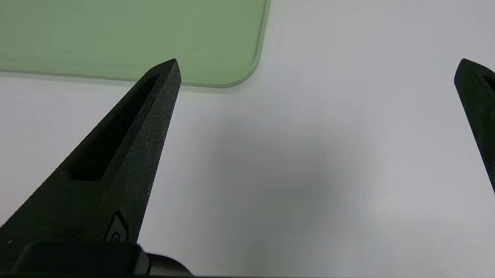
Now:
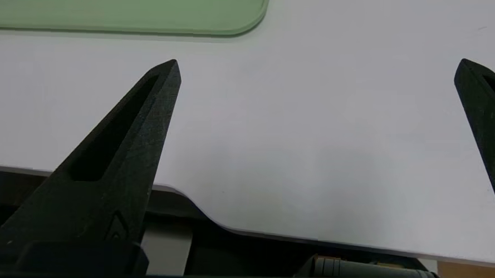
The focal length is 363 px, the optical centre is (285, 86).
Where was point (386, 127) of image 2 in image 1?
[380, 201]
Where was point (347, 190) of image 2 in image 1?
[339, 270]
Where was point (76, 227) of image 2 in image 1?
on the gripper
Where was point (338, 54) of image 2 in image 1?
[334, 113]
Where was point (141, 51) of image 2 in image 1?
hidden
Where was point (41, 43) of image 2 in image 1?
[31, 88]
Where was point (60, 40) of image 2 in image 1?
[51, 84]
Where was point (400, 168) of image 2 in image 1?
[392, 247]
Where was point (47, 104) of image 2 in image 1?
[44, 161]
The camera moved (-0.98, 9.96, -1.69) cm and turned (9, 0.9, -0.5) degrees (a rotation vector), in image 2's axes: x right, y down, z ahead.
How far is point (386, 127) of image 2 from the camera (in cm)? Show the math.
In image 1: (380, 201)
Lens distortion: small
With the camera's turn undone = (380, 201) rotated by (-9, -0.9, 0.5) degrees = (379, 268)
Parallax in y = 268 − 127 = 141 px
Pixels from centre = 268 − 86 = 182 px
Depth = (focal length × move down − pixels from centre × move ahead) / parallax = (363 × 9.96 − 182 × (-1.69)) / 141 = (3615.48 − (-307.58)) / 141 = 3923.06 / 141 = 27.8 cm
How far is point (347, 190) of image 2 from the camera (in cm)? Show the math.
In image 1: (339, 270)
Lens distortion: small
With the camera's turn undone = (339, 270) rotated by (-9, -0.9, 0.5) degrees = (336, 349)
Parallax in y = 349 − 190 = 159 px
Pixels from centre = 349 − 86 = 263 px
Depth = (focal length × move down − pixels from centre × move ahead) / parallax = (363 × 9.96 − 263 × (-1.69)) / 159 = (3615.48 − (-444.47)) / 159 = 4059.95 / 159 = 25.5 cm
